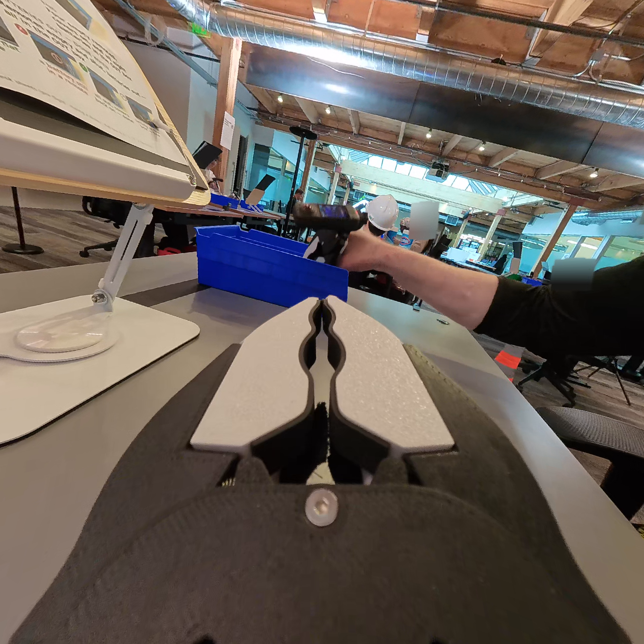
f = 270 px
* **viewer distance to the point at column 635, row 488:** 38 cm
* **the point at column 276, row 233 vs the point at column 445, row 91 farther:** The point at column 276, row 233
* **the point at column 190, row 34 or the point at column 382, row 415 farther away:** The point at column 190, row 34
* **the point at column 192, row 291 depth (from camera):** 48 cm
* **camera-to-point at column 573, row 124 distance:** 328 cm
